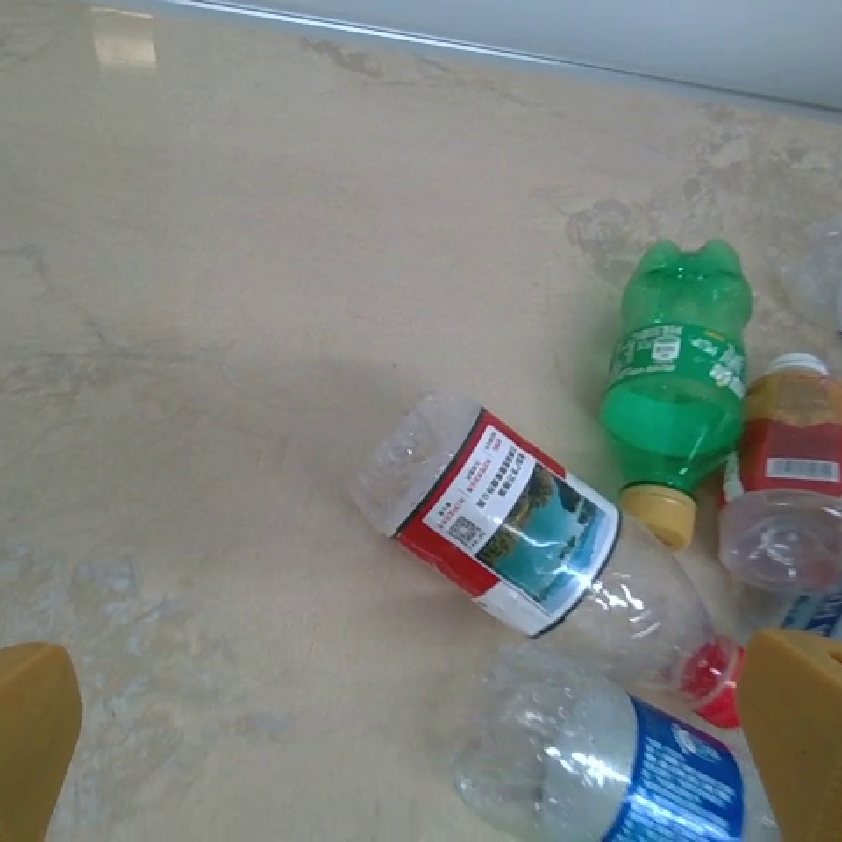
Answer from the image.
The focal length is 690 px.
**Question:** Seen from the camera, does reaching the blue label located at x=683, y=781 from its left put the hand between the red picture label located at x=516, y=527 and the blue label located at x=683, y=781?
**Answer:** yes

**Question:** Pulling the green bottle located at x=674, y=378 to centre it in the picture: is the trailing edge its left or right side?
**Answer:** right

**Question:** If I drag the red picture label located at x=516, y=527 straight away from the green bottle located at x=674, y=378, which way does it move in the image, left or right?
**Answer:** left

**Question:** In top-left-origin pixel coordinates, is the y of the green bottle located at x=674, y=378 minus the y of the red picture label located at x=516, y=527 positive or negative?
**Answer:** negative

